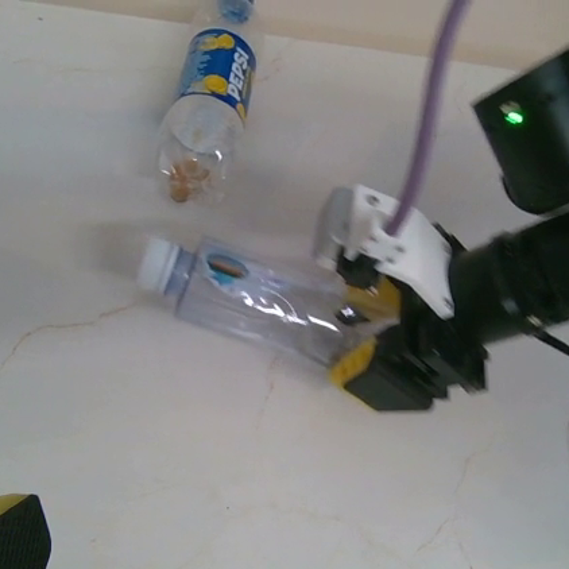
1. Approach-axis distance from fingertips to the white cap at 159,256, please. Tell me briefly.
Looks like 9.8 in.
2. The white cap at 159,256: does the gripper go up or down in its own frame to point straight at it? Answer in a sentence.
You'd move down.
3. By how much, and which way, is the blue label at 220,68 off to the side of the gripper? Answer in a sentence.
It comes to 2.5 in to the left.
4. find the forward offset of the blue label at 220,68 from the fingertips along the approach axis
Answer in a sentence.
The blue label at 220,68 is 14.5 in ahead.
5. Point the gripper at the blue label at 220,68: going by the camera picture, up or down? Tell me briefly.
Direction: up.
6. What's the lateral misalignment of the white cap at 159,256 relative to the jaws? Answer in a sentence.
I'd say 3.6 in to the left.
